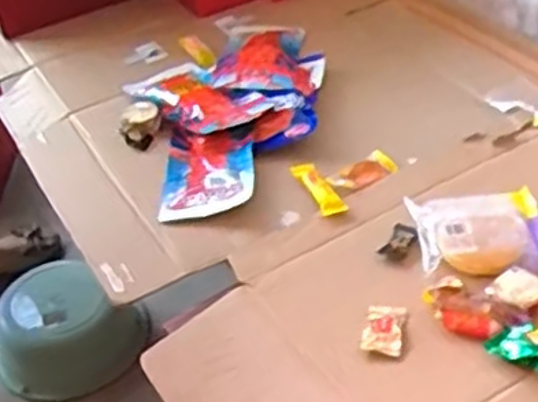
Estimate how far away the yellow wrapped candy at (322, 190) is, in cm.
82.6
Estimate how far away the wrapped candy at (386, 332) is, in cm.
69.5
